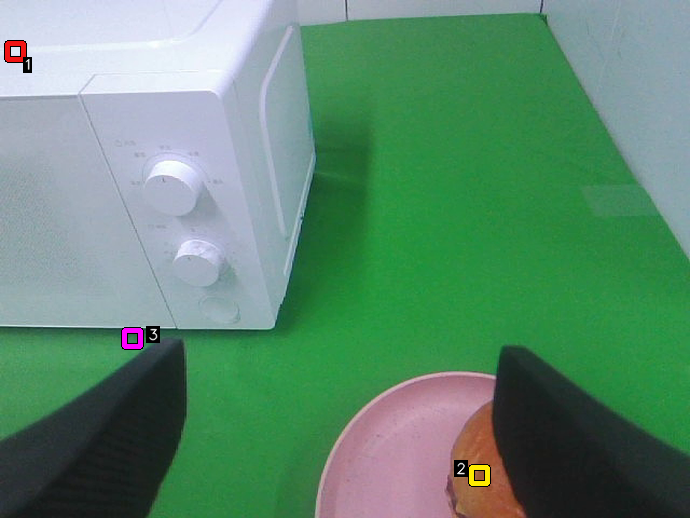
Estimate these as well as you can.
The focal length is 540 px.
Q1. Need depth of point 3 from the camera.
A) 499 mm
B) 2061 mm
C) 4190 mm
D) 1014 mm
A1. A

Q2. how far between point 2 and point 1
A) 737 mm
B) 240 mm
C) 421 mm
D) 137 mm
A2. C

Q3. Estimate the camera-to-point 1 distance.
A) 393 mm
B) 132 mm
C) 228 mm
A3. A

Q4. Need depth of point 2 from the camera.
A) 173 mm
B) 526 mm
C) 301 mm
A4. C

